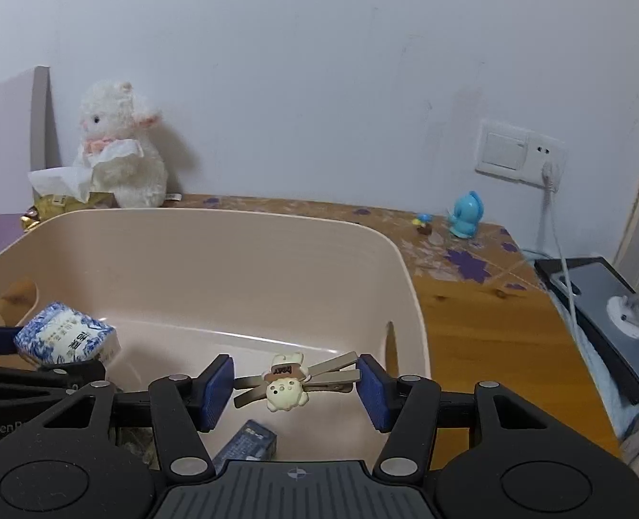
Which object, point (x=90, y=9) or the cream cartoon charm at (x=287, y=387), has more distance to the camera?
Point (x=90, y=9).

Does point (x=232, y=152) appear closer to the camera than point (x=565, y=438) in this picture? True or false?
False.

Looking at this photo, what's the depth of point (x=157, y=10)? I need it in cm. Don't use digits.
Forty-one centimetres.

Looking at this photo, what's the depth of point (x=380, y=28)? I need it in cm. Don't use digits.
Forty-one centimetres.

